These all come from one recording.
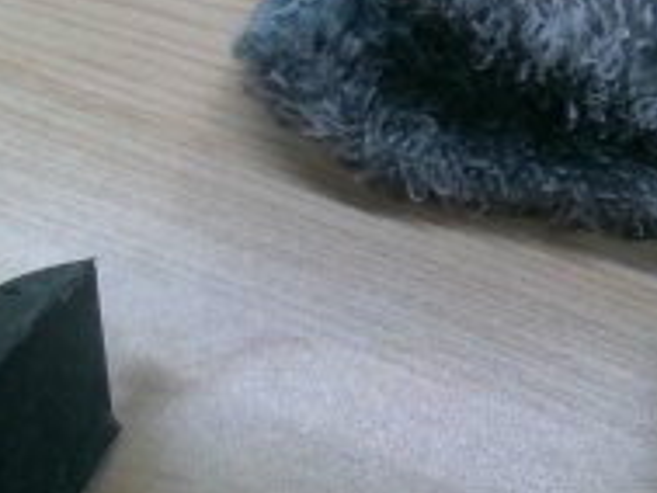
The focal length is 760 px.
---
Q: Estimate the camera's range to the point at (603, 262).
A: About 10.8 centimetres
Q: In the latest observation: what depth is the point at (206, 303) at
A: About 10.8 centimetres
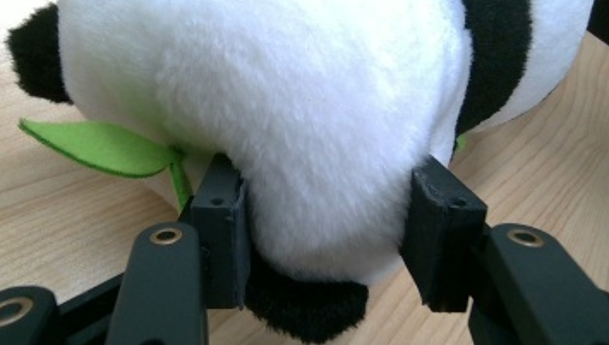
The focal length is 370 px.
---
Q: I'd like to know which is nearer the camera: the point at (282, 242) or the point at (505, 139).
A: The point at (282, 242)
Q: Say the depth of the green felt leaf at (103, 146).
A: About 9.1 centimetres
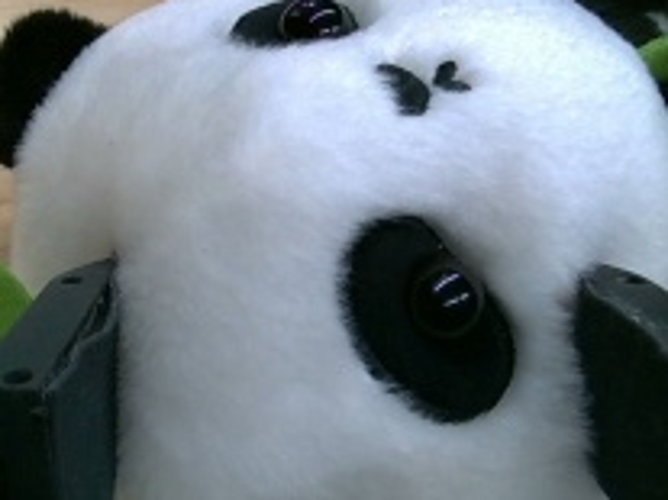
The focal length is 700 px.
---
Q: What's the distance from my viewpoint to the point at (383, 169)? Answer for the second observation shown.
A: About 8.6 centimetres
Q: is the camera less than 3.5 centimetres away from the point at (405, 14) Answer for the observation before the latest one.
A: No
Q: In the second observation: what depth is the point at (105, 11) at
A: About 8.5 centimetres
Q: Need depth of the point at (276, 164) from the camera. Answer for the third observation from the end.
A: About 11.9 centimetres
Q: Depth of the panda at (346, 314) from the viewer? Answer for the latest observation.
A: About 10.3 centimetres
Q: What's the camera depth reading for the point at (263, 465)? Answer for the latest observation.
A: About 9.8 centimetres
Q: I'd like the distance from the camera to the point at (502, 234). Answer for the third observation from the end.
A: About 11.1 centimetres
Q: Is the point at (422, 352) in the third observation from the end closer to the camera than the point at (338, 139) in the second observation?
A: No
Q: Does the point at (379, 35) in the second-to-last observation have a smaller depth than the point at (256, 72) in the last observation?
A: Yes
